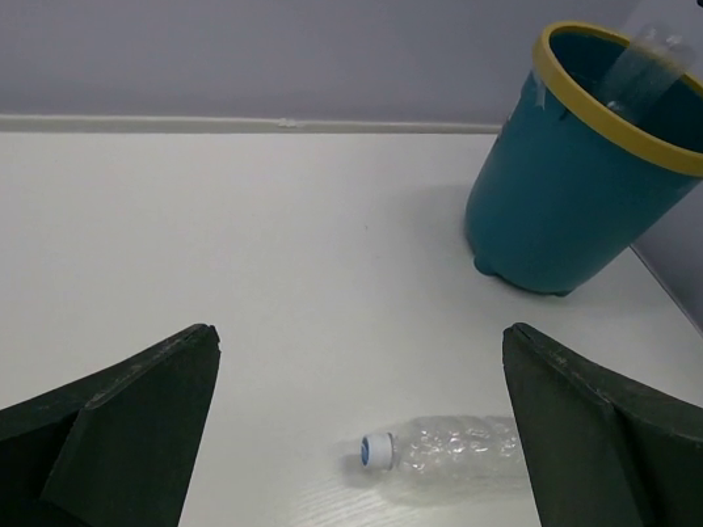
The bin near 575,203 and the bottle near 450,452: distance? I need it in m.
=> About 0.290 m
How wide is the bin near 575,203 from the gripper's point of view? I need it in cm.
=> About 21.1 cm
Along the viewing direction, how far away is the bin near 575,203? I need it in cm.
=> About 54.5 cm
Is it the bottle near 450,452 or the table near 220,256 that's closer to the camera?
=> The bottle
